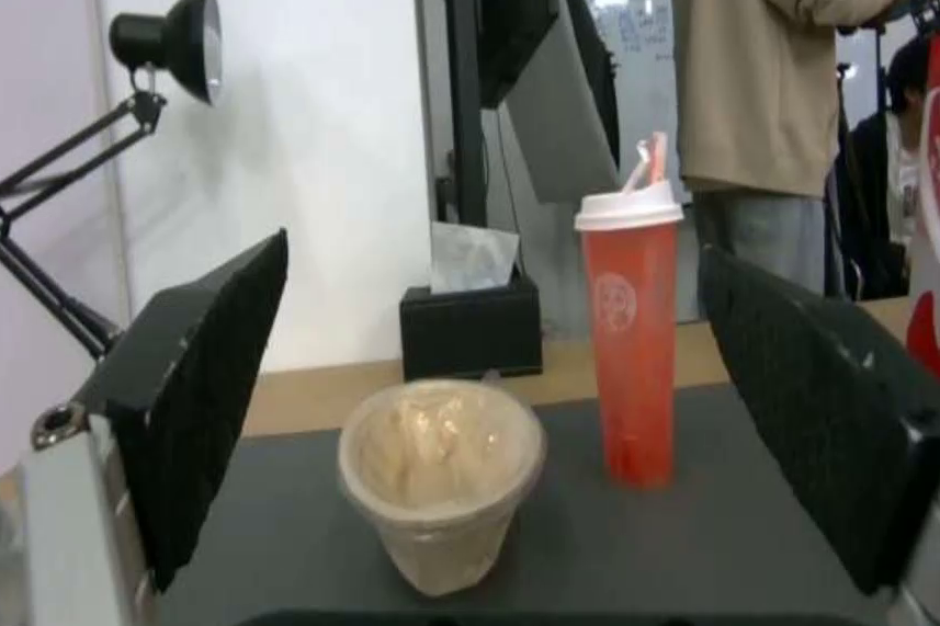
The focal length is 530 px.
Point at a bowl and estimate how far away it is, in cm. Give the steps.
Location: (440, 477)
Edges: (388, 556), (476, 381)
Size in the image = sqrt((476 - 388)^2 + (556 - 381)^2) = 196 px
True size: about 16.4 cm
Depth = focal length * true size / size in the image = 530 * 16.4 / 196 = 44.3 cm
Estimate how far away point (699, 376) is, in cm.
66.0
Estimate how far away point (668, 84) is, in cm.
296.5
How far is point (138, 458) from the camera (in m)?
0.075
